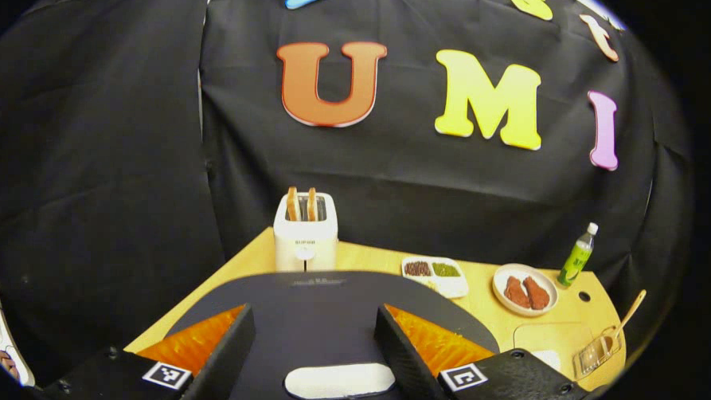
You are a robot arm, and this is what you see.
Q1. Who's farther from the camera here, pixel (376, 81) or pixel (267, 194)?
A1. pixel (267, 194)

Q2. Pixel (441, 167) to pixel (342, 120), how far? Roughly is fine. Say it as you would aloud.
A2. twenty-nine centimetres

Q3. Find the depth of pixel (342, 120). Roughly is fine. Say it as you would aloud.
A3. sixty-five centimetres

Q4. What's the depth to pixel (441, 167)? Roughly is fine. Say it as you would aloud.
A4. sixty-four centimetres

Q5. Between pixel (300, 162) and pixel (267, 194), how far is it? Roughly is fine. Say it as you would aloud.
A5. seventeen centimetres

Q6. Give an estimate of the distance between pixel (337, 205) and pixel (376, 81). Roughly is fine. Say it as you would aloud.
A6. forty centimetres

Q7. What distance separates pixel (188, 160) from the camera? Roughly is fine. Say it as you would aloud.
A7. sixty-seven centimetres

